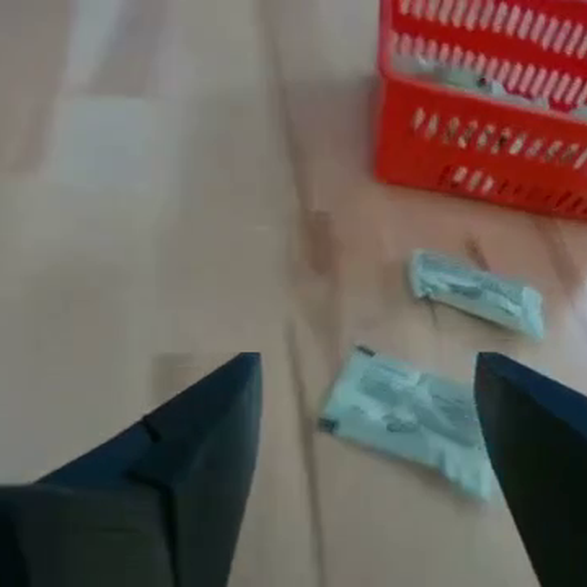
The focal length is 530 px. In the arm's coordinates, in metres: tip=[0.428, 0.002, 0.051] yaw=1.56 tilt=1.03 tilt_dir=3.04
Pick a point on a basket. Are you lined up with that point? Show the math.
Basket: pixel (548, 113)
Going straight down, the gripper lands at: (334, 478)
Gap right in the image ≈ 0.070 m
Gap up in the image ≈ 0.118 m
Image right, in the arm's axes = (cos(yaw), sin(yaw)) = (cos(1.56), sin(1.56)) = (0.011, 1.000)
Image up, in the arm's axes = (-sin(yaw), cos(yaw)) = (-1.000, 0.011)
Move = gap right × image right + gap up × image up = 0.070 × (0.011, 1.000) + 0.118 × (-1.000, 0.011) = (-0.117, 0.071) m
Goal = tip + move = (0.428, 0.002) + (-0.117, 0.071) = (0.311, 0.073) m
Distance to move = √((-0.117)² + 0.071²) = 0.137 m
Lined up (within 0.02 m)? 0.137 ≥ 0.02, so no
